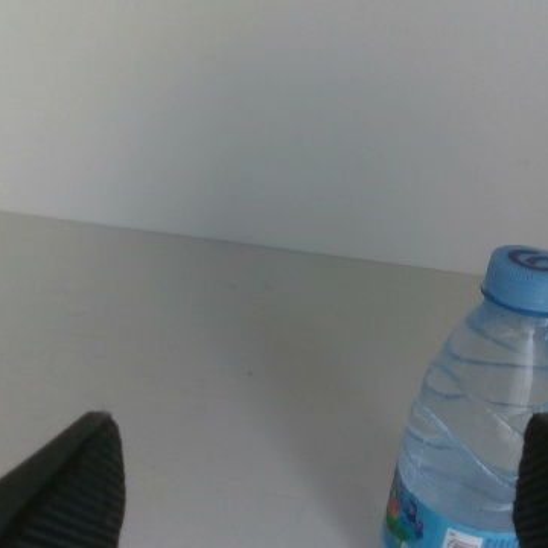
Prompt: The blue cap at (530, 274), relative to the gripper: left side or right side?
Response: right

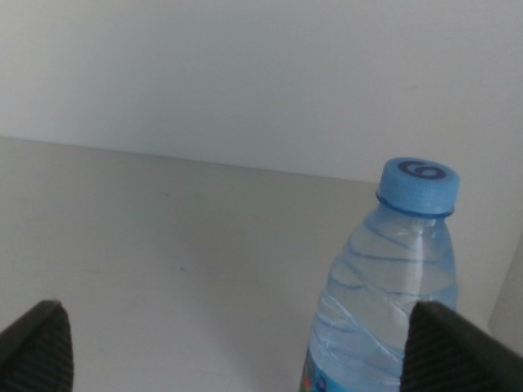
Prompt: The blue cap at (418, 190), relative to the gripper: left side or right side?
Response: right

